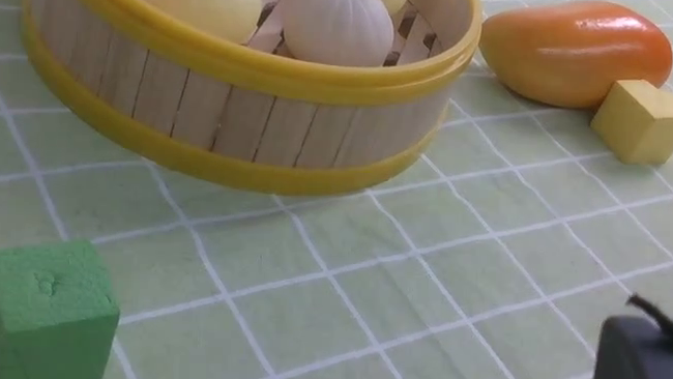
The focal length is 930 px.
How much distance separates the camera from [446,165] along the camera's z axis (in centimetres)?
49.1

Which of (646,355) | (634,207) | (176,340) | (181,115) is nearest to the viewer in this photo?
(646,355)

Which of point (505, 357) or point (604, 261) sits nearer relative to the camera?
point (505, 357)

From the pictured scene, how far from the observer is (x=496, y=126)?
53.6 cm

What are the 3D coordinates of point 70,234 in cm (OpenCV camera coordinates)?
(-10.0, 1.7, 35.2)

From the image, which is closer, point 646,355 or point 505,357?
point 646,355

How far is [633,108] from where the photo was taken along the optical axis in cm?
53.3

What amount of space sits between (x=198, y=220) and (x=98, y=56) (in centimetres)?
7.9

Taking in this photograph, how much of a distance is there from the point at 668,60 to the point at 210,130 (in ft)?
0.999

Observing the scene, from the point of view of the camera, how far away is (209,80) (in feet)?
1.218

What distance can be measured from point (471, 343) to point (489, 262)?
5.9 cm

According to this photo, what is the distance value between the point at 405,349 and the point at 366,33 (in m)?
0.143

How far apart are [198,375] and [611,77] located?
327 mm

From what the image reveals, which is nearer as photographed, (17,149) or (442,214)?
(17,149)

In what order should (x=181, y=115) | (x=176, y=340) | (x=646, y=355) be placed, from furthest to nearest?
(x=181, y=115) → (x=176, y=340) → (x=646, y=355)

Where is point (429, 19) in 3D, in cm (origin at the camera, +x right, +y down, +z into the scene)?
(5.0, -9.2, 50.0)

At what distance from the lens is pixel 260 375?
0.335 m

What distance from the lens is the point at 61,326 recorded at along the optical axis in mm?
278

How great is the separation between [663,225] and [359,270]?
212 millimetres

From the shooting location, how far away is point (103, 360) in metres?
0.300

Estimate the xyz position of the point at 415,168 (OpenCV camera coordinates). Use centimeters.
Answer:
(4.0, -1.1, 47.5)

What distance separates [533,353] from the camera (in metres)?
0.400

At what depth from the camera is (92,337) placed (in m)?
0.289
